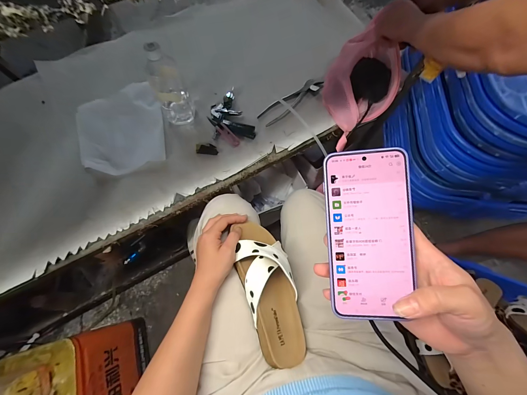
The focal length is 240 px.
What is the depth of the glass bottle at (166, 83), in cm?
50.9
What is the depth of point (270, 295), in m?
0.368
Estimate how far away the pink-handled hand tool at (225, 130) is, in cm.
56.9
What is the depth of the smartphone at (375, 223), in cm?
23.5
